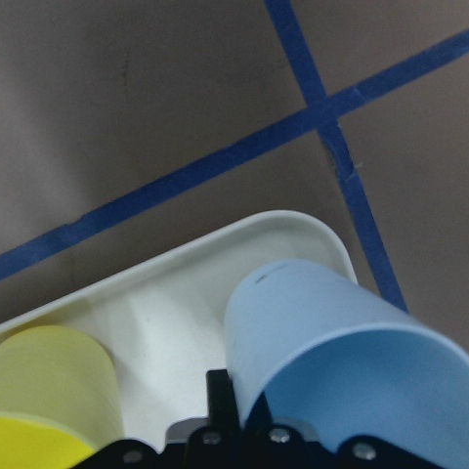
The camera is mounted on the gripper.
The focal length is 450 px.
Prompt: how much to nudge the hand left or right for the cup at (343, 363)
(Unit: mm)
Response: I need to move sideways to line up with the cup at (343, 363), and the move is 48 millimetres to the right.

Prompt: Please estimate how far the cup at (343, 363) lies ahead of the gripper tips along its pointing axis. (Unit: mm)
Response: Looking down the gripper's axis, the fingertips are behind the cup at (343, 363) by 30 millimetres.

